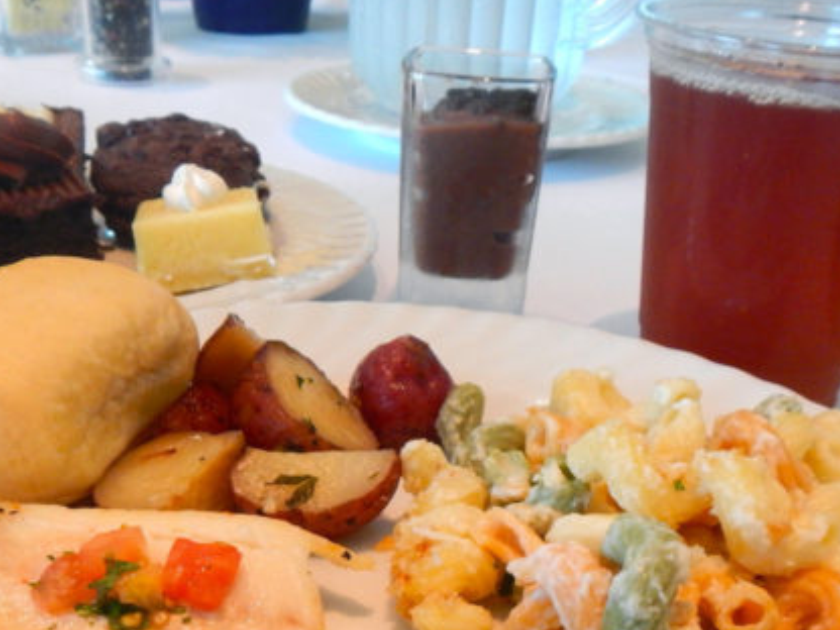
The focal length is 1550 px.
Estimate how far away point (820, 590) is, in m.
0.30
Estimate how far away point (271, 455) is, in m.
0.35
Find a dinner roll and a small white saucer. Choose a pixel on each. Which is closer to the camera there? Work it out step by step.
Dinner roll: pixel (33, 378), depth ~ 32.4 cm
Small white saucer: pixel (566, 128), depth ~ 57.9 cm
Comparison: 32.4 < 57.9
Closer: dinner roll
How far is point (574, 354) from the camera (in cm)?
39.0
